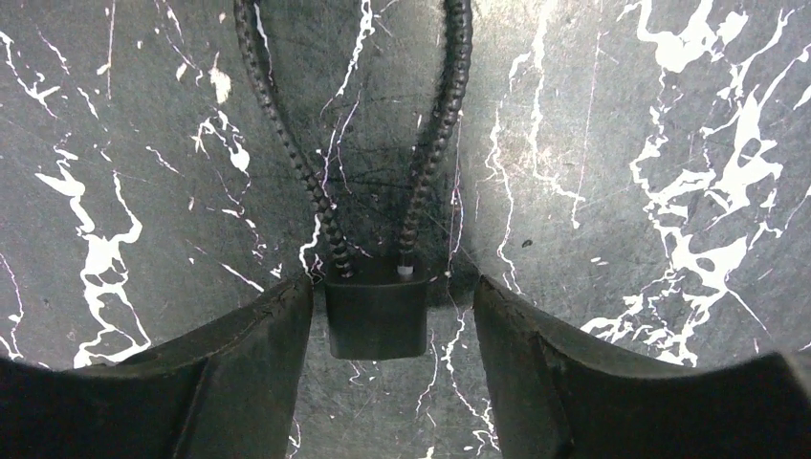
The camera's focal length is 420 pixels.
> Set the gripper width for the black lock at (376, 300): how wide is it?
My estimate is 3.3 cm.
